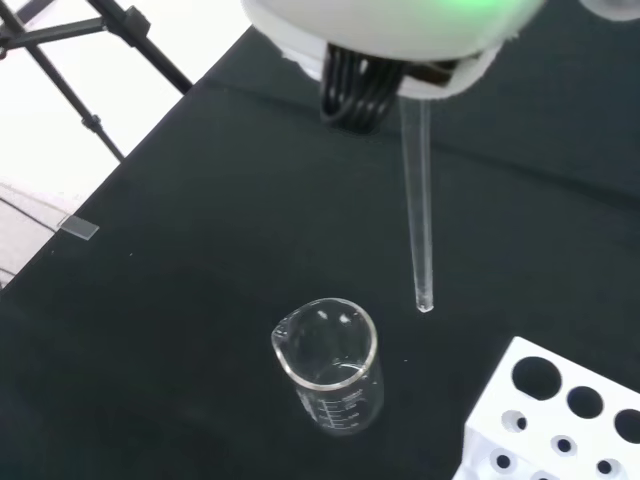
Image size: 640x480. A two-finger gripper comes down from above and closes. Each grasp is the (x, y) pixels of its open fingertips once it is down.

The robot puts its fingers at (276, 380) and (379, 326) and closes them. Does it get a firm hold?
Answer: Yes

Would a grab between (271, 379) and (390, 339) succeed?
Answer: Yes

